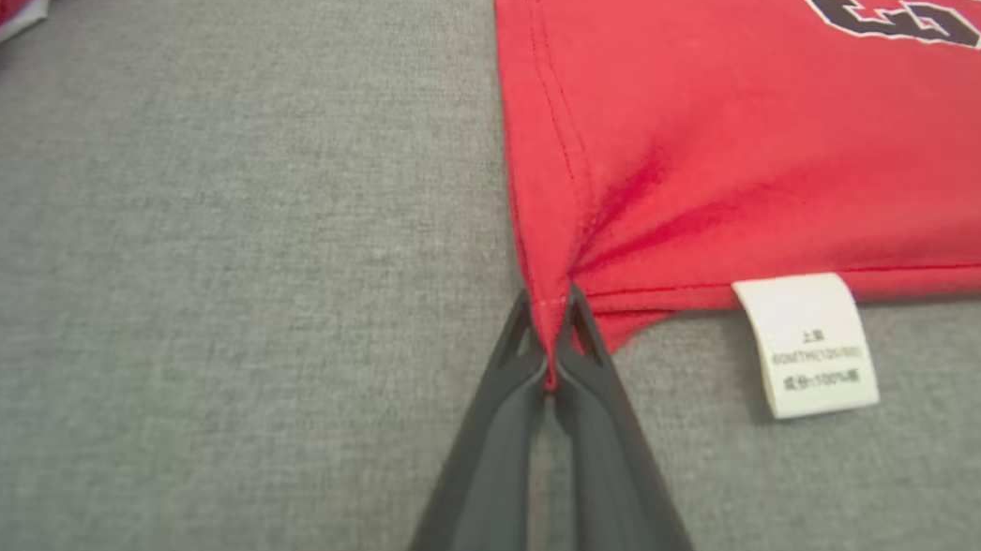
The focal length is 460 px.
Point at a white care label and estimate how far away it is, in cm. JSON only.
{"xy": [808, 343], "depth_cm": 9.8}
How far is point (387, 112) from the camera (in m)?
0.136
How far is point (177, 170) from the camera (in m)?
0.118
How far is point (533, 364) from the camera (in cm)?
8.0
